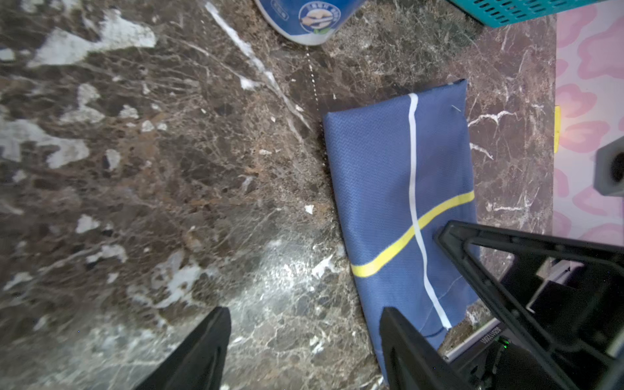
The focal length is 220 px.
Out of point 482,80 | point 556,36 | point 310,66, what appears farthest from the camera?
point 556,36

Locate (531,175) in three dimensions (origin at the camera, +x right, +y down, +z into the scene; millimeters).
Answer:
(347, -27, 335)

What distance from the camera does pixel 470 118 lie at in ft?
0.819

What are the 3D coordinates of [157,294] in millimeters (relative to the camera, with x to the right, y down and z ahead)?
(-76, 49, 113)

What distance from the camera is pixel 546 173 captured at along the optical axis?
0.362m

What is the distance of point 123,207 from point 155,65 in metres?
0.068

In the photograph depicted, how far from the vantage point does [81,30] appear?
0.097 meters

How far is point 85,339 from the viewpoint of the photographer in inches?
3.93

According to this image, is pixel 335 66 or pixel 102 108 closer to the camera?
pixel 102 108

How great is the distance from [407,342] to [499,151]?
1.037 ft

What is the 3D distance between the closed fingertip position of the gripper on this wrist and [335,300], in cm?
7.8

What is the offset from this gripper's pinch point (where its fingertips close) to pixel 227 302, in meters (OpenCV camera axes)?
(-0.047, 0.009, 0.034)

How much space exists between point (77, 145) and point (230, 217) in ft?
0.241

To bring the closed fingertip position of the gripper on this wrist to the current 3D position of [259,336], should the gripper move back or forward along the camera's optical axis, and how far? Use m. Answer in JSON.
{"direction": "forward", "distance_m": 0.044}

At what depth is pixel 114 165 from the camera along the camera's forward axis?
0.339ft

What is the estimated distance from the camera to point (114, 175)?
0.340 ft

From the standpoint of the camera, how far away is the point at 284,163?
14.4cm

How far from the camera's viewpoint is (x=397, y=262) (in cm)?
17.8

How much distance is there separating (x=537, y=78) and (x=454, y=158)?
0.286m

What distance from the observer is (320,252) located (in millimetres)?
159

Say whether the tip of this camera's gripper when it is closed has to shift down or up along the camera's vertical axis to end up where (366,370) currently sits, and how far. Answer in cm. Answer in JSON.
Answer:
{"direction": "down", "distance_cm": 8.7}

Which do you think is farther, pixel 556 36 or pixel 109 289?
pixel 556 36

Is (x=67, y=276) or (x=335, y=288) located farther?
(x=335, y=288)

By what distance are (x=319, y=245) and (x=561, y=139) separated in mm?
544

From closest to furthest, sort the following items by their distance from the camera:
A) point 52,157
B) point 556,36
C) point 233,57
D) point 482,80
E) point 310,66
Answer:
1. point 52,157
2. point 233,57
3. point 310,66
4. point 482,80
5. point 556,36

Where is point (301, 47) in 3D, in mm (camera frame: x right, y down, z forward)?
(-3, -92, 147)

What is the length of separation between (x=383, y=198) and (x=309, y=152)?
0.066 meters
